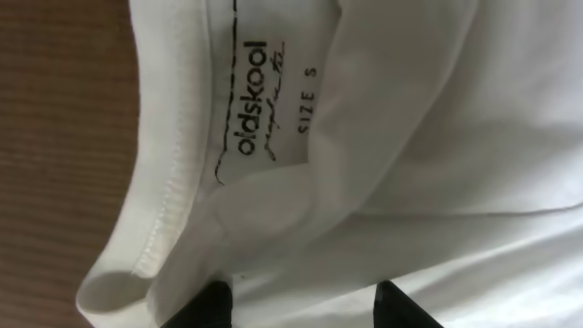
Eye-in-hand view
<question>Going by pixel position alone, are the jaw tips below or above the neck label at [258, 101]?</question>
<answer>In the image, the jaw tips are below the neck label at [258, 101].</answer>
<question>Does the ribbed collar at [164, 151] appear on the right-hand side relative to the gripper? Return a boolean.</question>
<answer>False</answer>
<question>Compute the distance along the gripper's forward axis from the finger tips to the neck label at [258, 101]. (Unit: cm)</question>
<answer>Still 2.7 cm.</answer>
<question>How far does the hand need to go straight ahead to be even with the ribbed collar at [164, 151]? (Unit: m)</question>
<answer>The ribbed collar at [164, 151] is 0.025 m ahead.</answer>
